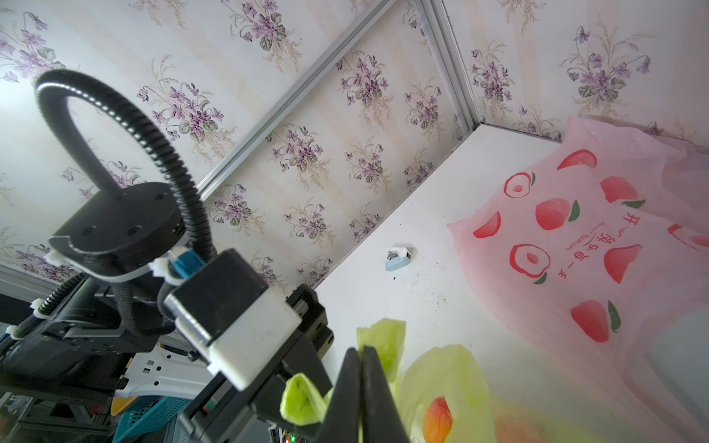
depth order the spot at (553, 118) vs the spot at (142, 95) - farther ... The spot at (553, 118)
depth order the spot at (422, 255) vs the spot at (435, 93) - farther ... The spot at (435, 93)
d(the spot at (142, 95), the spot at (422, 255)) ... 64.8 cm
